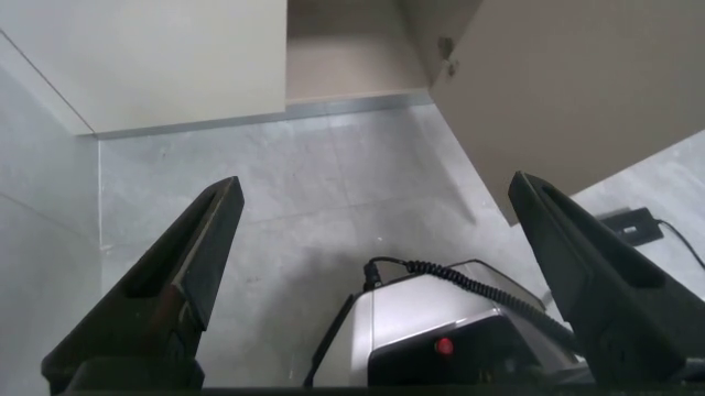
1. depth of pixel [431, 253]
approximately 88.1 centimetres
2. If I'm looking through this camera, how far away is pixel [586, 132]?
approximately 57.3 centimetres
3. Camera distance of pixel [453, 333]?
approximately 58.4 centimetres
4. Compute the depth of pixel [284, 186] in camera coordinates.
approximately 87.3 centimetres
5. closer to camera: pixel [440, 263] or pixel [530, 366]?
pixel [530, 366]
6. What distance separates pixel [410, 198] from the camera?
approximately 92.9 centimetres
